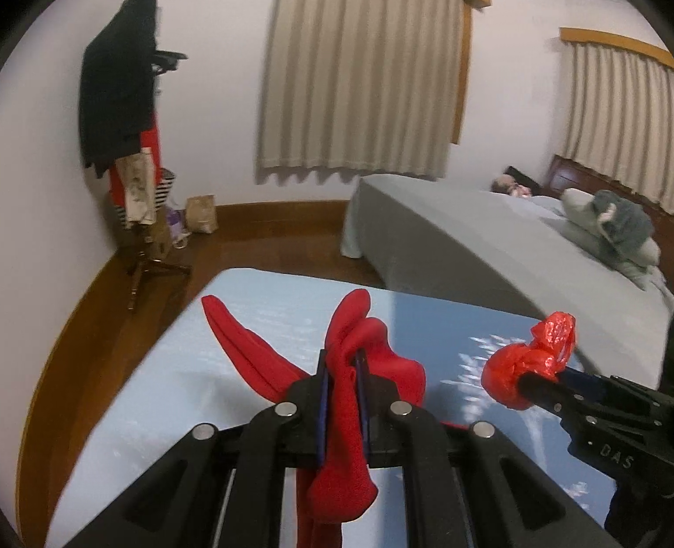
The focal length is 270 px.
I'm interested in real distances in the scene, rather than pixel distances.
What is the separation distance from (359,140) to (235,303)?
1.83 m

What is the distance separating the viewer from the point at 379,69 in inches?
60.93

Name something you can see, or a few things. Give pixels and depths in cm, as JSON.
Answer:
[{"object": "red cloth", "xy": [341, 427], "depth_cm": 7.5}, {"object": "bag", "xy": [530, 365], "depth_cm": 13.6}, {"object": "tabletop", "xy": [165, 405], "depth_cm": 19.7}, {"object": "coat stand", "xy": [142, 265], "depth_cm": 110.0}, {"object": "bed", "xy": [473, 243], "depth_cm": 81.9}]

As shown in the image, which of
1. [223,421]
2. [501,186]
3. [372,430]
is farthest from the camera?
[501,186]

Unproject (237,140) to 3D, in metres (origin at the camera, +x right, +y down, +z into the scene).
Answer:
(-0.687, -0.933, 1.620)

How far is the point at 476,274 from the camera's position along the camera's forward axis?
2.498 ft

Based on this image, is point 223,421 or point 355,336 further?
point 223,421

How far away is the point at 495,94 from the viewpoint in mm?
1903

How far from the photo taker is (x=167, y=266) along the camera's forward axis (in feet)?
4.02

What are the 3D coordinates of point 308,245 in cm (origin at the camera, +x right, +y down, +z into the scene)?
(-18.4, -18.8, 176.2)

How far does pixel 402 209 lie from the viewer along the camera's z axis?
3.826 feet

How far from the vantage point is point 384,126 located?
1.80 m

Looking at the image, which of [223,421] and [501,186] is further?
[501,186]

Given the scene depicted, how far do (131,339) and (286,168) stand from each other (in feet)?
4.93

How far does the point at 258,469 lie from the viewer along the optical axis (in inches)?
1.93

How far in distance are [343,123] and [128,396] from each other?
1969 mm

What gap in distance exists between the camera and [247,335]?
128 millimetres

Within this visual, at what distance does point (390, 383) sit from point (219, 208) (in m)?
2.00
